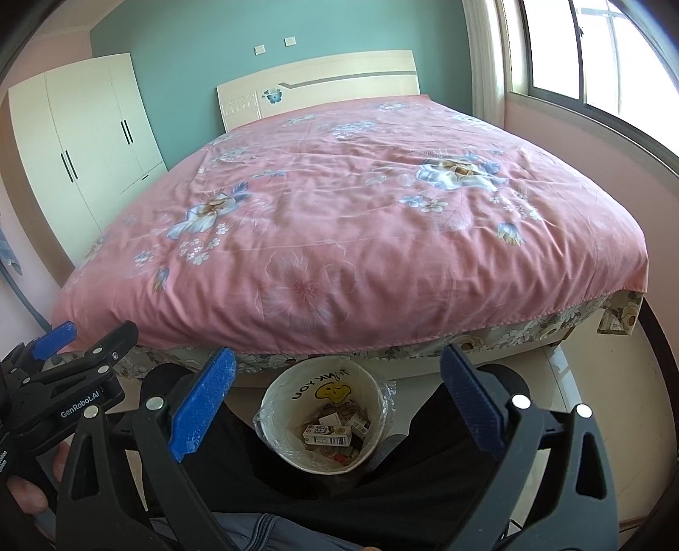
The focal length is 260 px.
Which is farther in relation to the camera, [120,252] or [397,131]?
[397,131]

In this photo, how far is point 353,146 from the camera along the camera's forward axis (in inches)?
29.71

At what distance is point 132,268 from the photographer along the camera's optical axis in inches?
17.95

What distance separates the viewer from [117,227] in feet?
2.38

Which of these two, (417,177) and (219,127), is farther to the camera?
(219,127)

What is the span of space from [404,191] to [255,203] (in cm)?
31.9

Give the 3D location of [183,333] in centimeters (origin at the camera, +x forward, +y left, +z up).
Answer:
(40.2, 27.6, -9.9)

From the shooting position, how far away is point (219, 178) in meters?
0.78

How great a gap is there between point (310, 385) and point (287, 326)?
27.6 cm

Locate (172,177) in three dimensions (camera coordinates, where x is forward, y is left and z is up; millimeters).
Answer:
(1054, 827, 510)

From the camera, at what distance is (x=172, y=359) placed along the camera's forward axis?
510 millimetres

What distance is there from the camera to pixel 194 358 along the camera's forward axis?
487 mm

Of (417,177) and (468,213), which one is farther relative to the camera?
(417,177)

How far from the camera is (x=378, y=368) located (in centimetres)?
60.3

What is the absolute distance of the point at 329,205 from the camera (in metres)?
0.48

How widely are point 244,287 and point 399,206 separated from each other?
0.29m

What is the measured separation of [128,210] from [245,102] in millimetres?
1627
